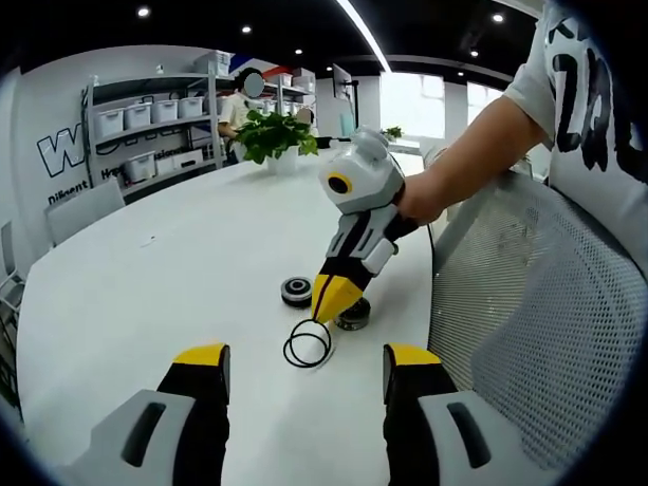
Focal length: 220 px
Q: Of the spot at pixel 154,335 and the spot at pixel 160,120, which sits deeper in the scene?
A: The spot at pixel 160,120
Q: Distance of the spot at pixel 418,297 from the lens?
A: 275 mm
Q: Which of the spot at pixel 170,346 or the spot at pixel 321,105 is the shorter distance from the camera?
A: The spot at pixel 170,346
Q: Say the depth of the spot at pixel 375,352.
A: 206 mm
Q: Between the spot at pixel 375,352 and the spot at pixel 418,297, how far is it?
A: 107 mm
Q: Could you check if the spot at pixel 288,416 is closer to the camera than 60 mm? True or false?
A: False
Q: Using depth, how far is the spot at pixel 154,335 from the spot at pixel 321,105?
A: 5653 mm
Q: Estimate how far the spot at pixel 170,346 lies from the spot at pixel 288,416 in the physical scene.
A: 158 mm
